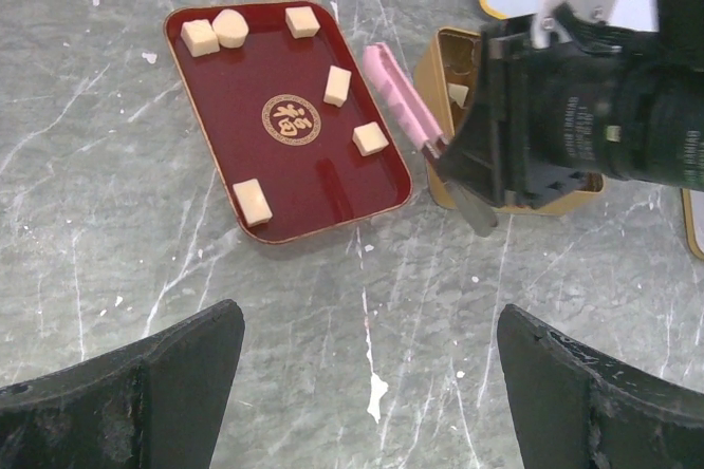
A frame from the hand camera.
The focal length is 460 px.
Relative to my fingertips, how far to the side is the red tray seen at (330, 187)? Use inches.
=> 1.9 in to the left
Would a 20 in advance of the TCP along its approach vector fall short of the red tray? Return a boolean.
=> false
